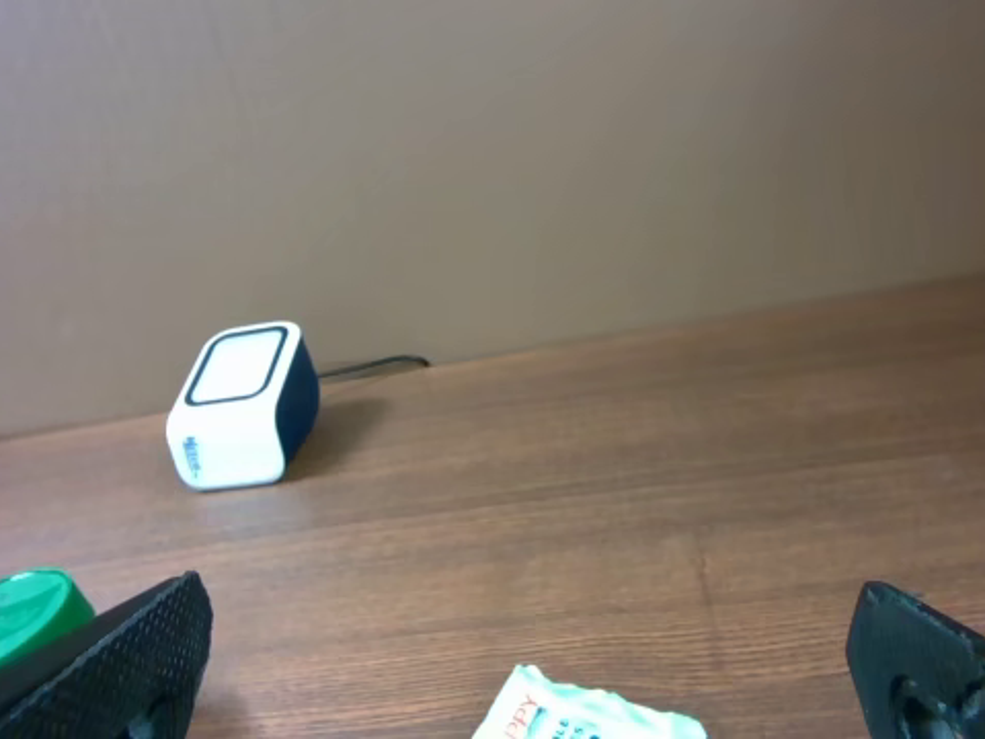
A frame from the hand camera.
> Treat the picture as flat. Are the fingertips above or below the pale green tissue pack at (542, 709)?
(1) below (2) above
2
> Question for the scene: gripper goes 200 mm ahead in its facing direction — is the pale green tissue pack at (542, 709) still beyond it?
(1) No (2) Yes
1
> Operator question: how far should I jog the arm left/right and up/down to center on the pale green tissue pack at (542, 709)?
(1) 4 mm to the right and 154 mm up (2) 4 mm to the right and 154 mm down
2
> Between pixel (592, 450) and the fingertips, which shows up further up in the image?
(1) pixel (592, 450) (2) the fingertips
1
